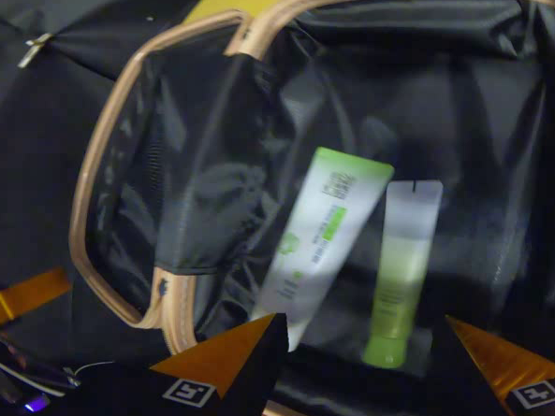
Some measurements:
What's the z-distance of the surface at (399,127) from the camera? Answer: Approximately 193 mm.
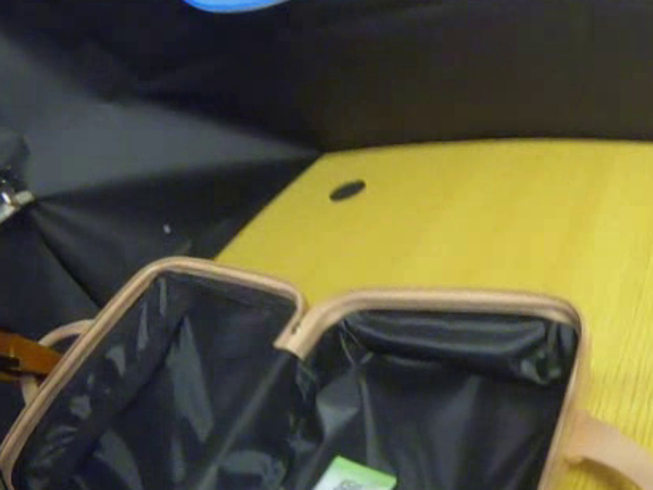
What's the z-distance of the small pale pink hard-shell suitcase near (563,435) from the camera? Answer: Approximately 233 mm.
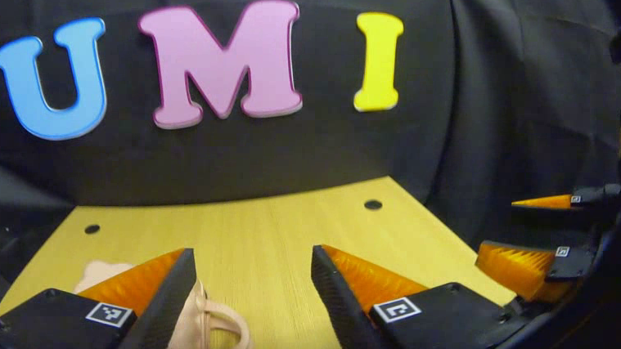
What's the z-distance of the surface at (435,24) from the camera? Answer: Approximately 530 mm.
